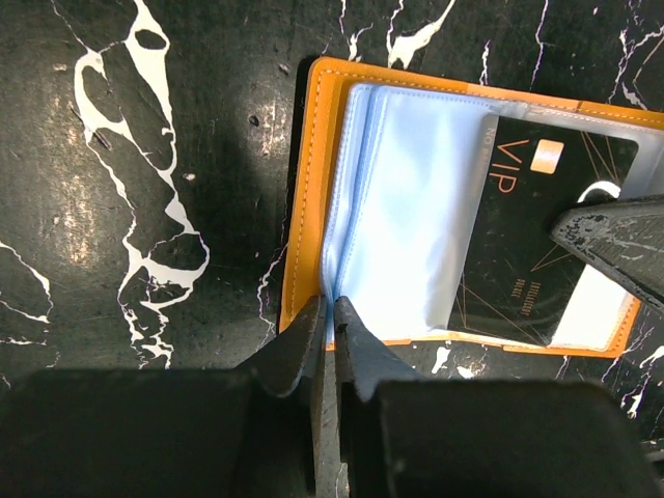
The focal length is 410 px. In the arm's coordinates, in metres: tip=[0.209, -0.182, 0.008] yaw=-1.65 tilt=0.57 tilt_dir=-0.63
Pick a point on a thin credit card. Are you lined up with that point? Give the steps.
Thin credit card: pixel (520, 277)
Going straight down, the gripper lands at: (323, 297)
Offset right in the picture ≈ 0.075 m
Offset up in the picture ≈ 0.006 m
Picture right, in the arm's axes = (cos(yaw), sin(yaw)) = (cos(-1.65), sin(-1.65)) = (-0.079, -0.997)
Picture up, in the arm's axes = (-sin(yaw), cos(yaw)) = (0.997, -0.079)
Move = offset right × picture right + offset up × picture up = 0.075 × (-0.079, -0.997) + 0.006 × (0.997, -0.079) = (0.000, -0.075) m
Target = tip + move = (0.209, -0.182) + (0.000, -0.075) = (0.209, -0.257) m
Length of the move = √(0.000² + (-0.075)²) = 0.075 m
Lined up (within 0.02 m)? 0.075 ≥ 0.02, so no
